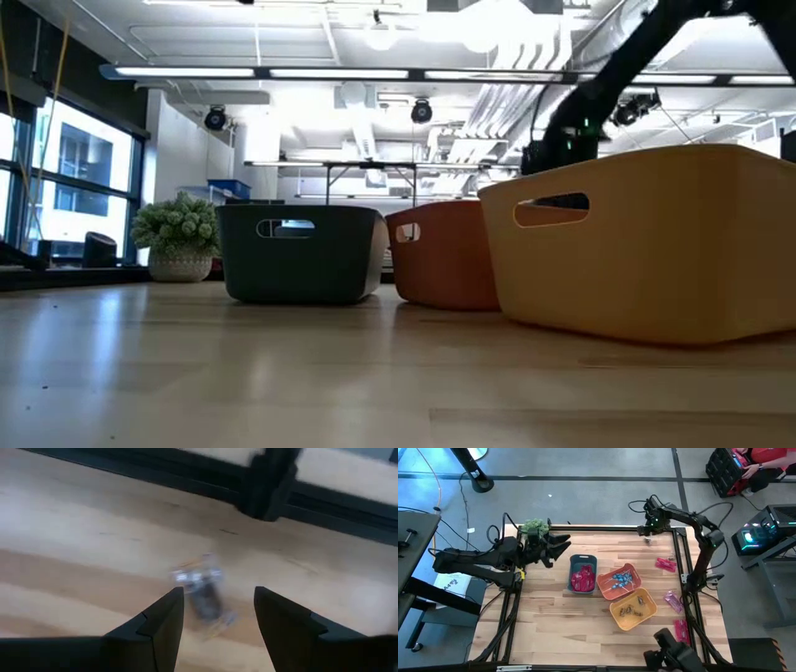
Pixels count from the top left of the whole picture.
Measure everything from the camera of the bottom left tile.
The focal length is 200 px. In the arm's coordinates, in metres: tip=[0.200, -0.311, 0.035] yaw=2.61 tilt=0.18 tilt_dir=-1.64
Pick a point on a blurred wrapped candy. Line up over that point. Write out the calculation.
Blurred wrapped candy: pixel (202, 591)
Where the gripper would land: (221, 575)
Error right in the picture ≈ -0.013 m
Error up in the picture ≈ -0.013 m
Picture right, in the arm's axes = (cos(yaw), sin(yaw)) = (cos(2.61), sin(2.61)) = (-0.862, 0.507)
Picture up, in the arm's axes = (-sin(yaw), cos(yaw)) = (-0.507, -0.862)
Move = error right × picture right + error up × picture up = -0.013 × (-0.862, 0.507) + (-0.013) × (-0.507, -0.862) = (0.018, 0.005) m
New position = tip + move = (0.200, -0.311) + (0.018, 0.005) = (0.218, -0.306) m
Length of the move = √(0.018² + 0.005²) = 0.019 m
Lined up before moving (within 0.02 m)? 0.019 < 0.02, so yes
